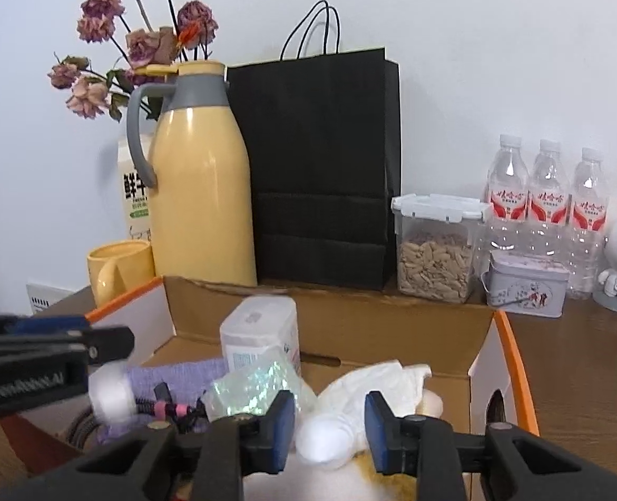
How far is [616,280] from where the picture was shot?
0.456 m

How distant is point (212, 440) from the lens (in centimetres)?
7.8

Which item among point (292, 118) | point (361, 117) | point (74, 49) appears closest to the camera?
point (361, 117)

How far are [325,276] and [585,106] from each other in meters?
0.489

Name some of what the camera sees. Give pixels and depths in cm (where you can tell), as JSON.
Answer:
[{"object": "seed jar", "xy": [437, 248], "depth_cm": 47.7}, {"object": "shiny clear bag", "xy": [255, 382]}]

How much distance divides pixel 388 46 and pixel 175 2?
1.513 ft

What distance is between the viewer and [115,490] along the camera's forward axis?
0.053m

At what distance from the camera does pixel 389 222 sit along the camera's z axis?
0.521 m

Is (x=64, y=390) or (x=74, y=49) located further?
(x=74, y=49)

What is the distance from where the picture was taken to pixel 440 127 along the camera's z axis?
1.850 ft

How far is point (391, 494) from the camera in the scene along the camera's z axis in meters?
0.146

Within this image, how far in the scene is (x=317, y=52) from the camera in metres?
0.601

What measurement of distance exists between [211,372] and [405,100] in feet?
1.591

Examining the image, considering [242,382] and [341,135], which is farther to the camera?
[341,135]

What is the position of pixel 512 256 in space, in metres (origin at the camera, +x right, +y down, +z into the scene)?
(0.273, 0.002, 0.478)

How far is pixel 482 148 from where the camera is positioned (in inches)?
21.52

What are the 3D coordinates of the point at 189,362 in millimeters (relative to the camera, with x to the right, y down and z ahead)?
(-111, 101, 341)

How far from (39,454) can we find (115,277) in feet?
0.977
